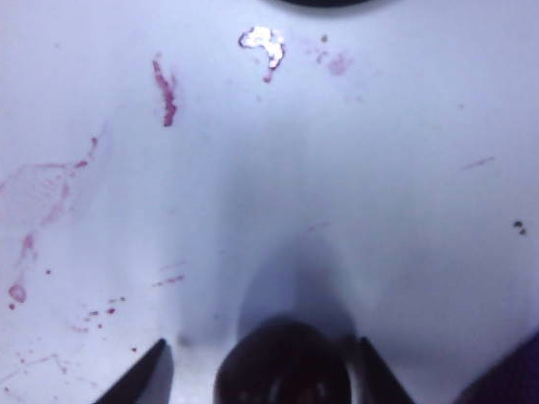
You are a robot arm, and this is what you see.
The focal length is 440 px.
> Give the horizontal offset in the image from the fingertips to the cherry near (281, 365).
0.004m right
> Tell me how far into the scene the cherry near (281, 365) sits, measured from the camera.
0.089m
